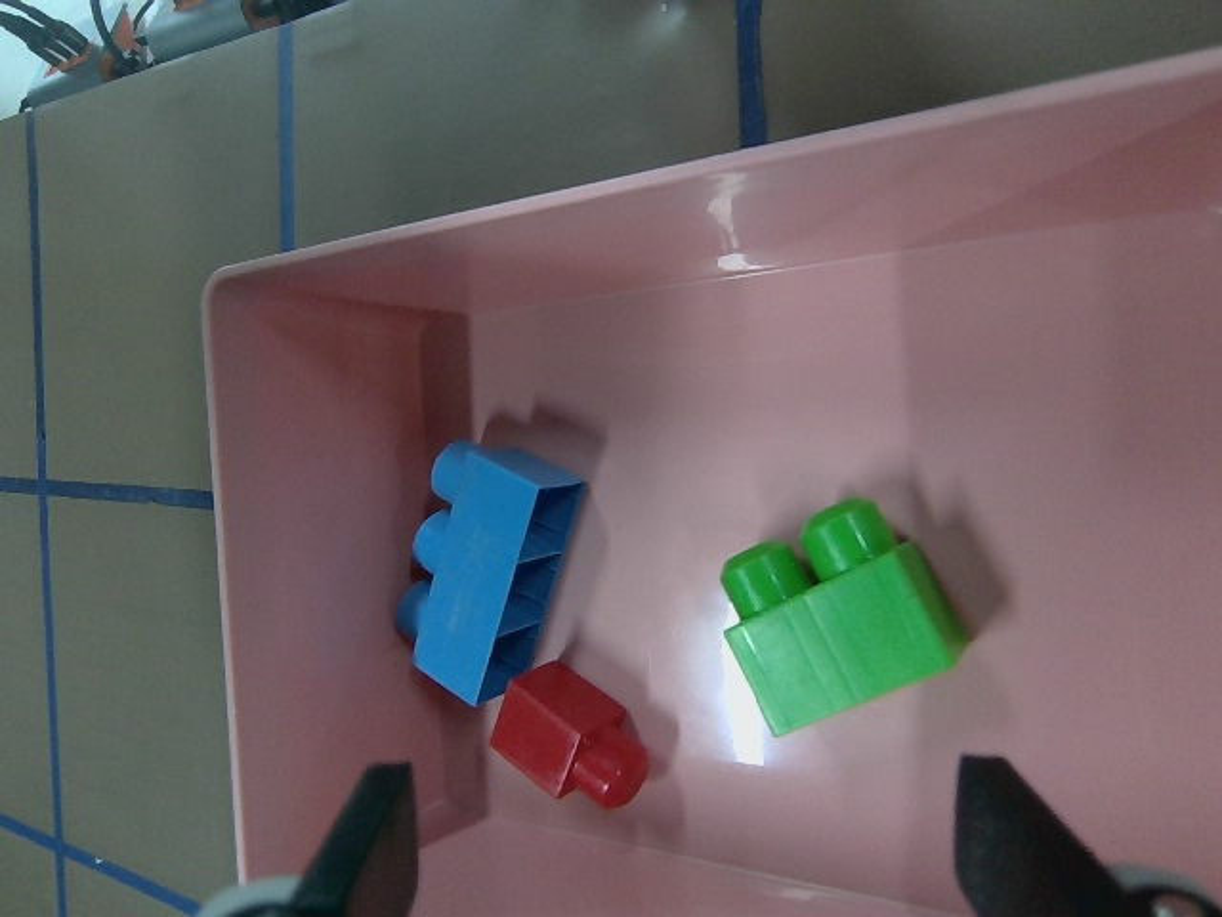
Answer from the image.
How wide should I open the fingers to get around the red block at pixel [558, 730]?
0.042 m
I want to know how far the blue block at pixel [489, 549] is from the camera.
0.341 m
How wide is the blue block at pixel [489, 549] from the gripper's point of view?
0.059 m
